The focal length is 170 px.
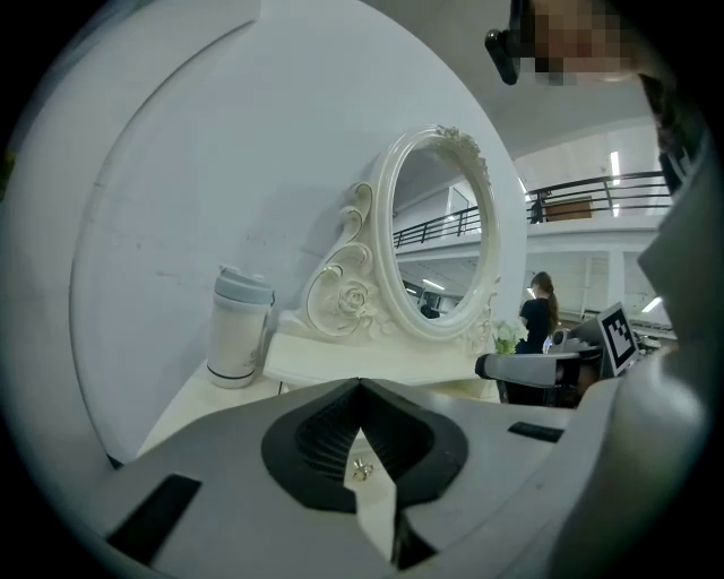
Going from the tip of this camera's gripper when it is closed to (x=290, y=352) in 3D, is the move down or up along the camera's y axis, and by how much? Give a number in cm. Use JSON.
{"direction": "down", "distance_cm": 4.1}

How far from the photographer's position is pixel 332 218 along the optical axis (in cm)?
35.9

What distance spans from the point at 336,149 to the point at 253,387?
0.53m

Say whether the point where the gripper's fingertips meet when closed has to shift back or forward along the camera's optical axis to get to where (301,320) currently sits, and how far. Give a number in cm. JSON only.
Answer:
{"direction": "forward", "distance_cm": 18.7}

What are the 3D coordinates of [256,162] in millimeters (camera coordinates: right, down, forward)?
(-227, -272, 278)

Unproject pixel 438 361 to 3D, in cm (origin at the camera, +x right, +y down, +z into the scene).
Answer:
(21.5, 20.5, 43.8)

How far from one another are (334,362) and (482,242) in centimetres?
67.6

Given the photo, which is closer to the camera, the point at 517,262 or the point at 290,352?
the point at 290,352

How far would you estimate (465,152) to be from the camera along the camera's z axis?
44.9 centimetres

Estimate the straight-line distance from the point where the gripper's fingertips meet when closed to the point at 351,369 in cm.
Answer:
15.2

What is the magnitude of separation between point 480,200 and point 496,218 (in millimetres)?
95

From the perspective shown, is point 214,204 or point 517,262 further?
point 517,262

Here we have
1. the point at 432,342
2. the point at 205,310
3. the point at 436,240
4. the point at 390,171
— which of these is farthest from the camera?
the point at 436,240

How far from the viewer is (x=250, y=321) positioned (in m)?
0.22

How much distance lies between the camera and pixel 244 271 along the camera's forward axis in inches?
11.61

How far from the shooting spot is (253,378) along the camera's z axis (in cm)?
24.5

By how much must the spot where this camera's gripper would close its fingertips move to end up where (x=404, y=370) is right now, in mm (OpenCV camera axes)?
(71, 100, 187)

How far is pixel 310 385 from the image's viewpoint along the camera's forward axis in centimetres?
17.5

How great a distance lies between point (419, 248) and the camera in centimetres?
45.8

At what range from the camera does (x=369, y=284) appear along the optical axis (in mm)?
348

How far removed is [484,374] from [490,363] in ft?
0.05

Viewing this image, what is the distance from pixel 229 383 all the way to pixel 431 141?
29.28 inches

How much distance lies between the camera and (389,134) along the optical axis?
39.8 centimetres

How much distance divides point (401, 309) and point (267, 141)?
0.49 metres

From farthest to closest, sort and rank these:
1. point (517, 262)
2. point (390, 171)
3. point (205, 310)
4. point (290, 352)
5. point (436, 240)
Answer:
point (517, 262)
point (436, 240)
point (390, 171)
point (205, 310)
point (290, 352)

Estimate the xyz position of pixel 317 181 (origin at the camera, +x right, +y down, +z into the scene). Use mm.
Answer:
(-101, -242, 338)

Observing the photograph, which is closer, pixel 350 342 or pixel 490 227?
pixel 350 342
